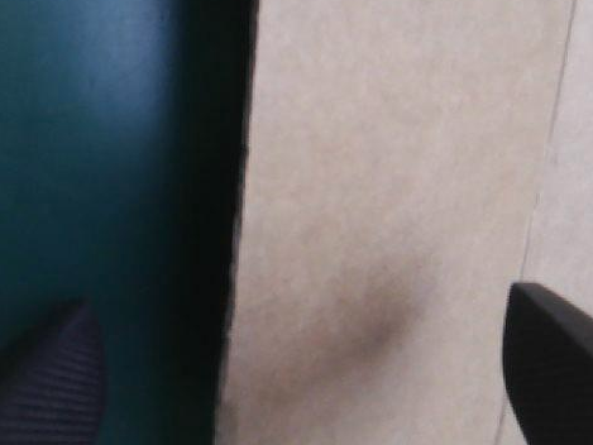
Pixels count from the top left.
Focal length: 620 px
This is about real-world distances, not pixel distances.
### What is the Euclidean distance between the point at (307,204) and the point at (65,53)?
about 5.5 centimeters

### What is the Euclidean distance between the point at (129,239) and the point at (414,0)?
about 7.5 centimeters

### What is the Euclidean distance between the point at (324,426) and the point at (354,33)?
about 7.8 centimeters

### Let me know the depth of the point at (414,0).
about 11.3 centimeters

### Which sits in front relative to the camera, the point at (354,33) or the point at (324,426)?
the point at (354,33)

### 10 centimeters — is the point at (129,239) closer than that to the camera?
no

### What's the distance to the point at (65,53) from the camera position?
about 11.8 centimeters

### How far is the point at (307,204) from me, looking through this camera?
about 11.3 centimeters

